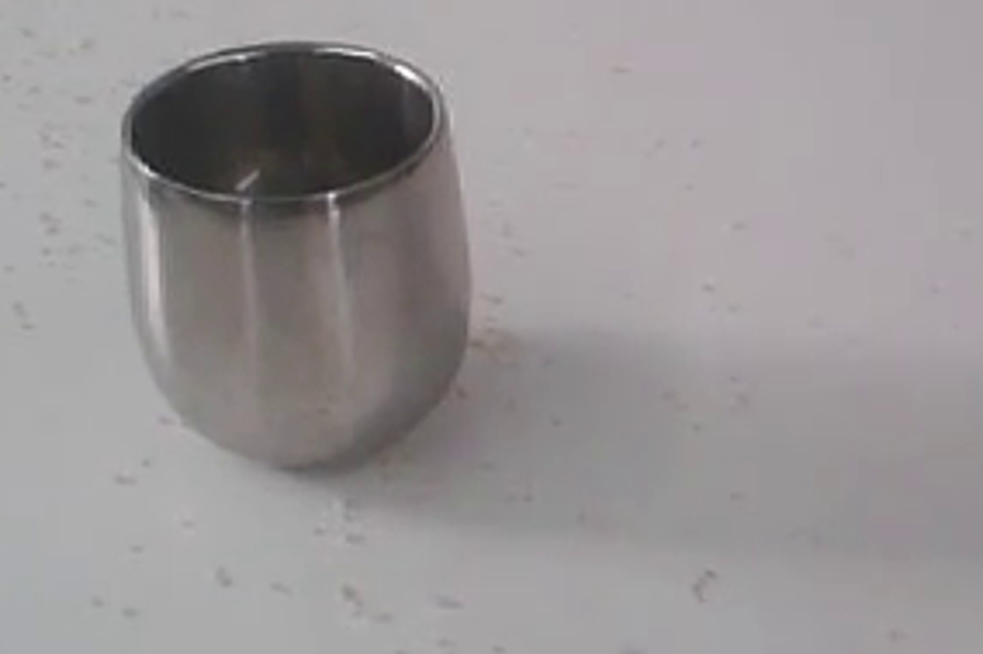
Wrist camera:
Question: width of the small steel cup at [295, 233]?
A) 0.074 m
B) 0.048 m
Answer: A

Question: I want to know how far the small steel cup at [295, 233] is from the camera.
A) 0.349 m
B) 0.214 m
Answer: A

